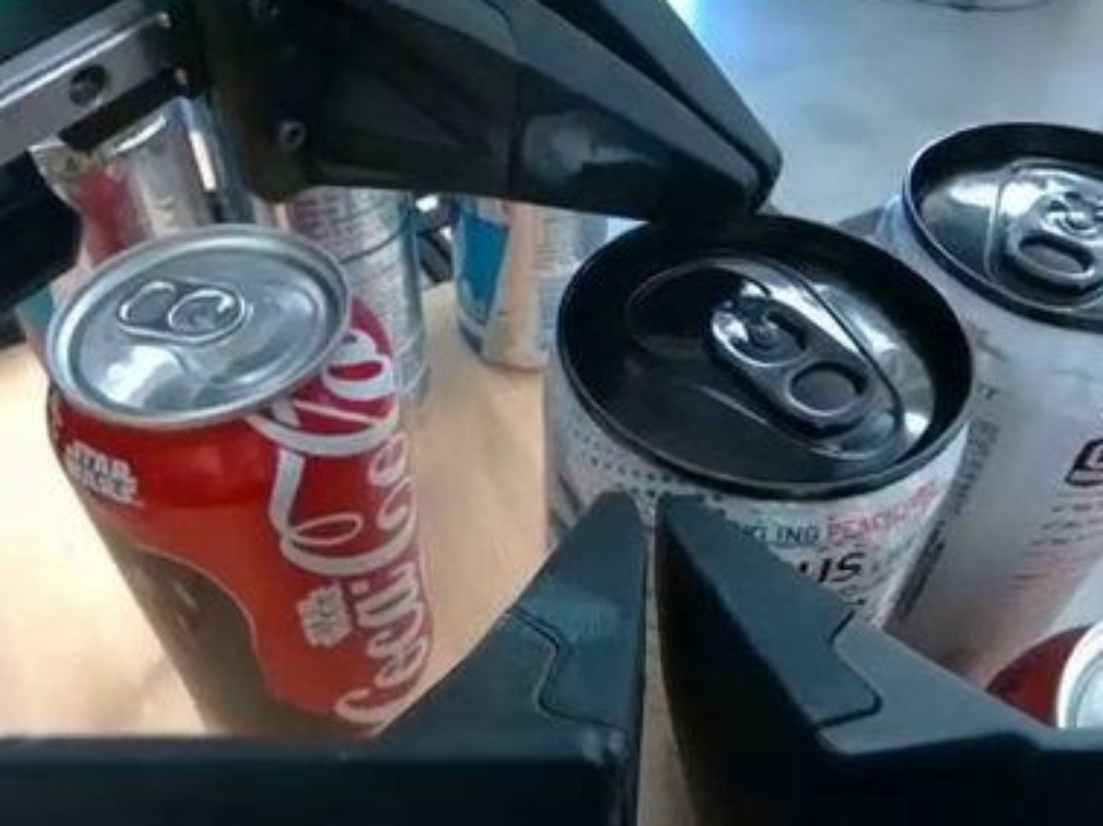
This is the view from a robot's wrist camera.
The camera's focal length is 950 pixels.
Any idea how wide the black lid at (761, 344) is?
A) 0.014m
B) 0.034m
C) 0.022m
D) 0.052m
D)
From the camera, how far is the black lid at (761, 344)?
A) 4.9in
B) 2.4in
A)
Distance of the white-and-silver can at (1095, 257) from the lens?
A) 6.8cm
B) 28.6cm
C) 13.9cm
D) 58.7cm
C)
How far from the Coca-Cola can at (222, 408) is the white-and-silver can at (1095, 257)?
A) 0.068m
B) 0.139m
B)
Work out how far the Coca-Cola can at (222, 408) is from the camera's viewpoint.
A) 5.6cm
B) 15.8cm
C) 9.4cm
B)
